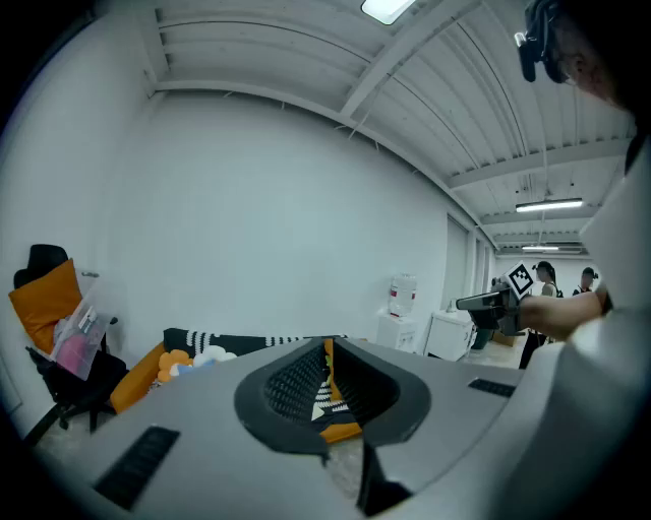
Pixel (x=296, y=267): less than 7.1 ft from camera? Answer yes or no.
Yes
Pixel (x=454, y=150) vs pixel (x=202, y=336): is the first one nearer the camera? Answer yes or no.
No
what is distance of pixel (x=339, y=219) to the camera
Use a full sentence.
Pixel (x=339, y=219) has a depth from the camera of 4.5 ft.
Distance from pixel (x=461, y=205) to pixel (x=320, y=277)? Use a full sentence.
The distance separating pixel (x=320, y=277) and pixel (x=461, y=205) is roughly 10.2 ft.
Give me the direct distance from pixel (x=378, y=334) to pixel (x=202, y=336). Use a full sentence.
The straight-line distance between pixel (x=378, y=334) and pixel (x=202, y=336) is 5.4 ft.
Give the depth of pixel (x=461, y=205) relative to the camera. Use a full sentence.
Pixel (x=461, y=205) has a depth from the camera of 7.6 ft.
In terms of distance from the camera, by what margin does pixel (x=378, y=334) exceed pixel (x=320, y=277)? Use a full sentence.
Pixel (x=378, y=334) is more remote from the camera than pixel (x=320, y=277) by 0.8 ft.
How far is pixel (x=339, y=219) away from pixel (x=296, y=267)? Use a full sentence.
Pixel (x=339, y=219) and pixel (x=296, y=267) are 1.9 ft apart.
